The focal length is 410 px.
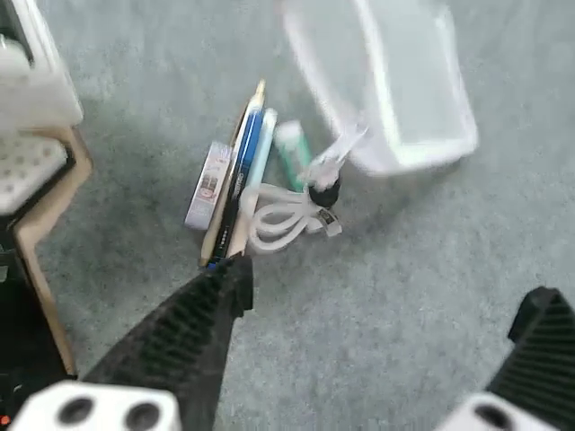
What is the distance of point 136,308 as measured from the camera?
27.1 cm

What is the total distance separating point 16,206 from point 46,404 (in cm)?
22.2

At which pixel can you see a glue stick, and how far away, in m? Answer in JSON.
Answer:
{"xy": [292, 155], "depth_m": 0.294}

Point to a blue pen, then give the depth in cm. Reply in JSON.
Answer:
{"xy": [243, 165], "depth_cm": 27.9}

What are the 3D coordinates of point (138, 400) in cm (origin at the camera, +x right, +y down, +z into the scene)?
(-2.6, 3.3, 7.2)

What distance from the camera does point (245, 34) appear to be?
1.015ft

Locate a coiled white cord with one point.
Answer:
[280,218]

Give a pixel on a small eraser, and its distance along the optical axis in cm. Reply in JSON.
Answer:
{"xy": [208, 184], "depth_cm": 27.7}

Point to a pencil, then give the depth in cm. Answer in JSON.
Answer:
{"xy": [232, 192], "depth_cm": 28.0}

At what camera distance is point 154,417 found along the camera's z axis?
71 mm

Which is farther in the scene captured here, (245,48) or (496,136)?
(496,136)

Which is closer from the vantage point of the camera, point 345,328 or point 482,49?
point 345,328

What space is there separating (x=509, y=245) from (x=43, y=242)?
14.23 inches

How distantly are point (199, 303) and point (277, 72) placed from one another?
0.246 metres

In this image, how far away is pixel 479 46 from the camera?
368mm

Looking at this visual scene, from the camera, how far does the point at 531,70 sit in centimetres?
38.2

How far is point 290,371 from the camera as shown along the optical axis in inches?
11.59

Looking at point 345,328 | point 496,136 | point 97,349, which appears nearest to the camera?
point 97,349

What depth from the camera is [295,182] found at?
0.296m

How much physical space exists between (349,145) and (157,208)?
14.4 centimetres

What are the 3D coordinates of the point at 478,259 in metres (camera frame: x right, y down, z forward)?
(0.165, 0.041, 0.345)

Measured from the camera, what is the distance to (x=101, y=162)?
0.896 ft
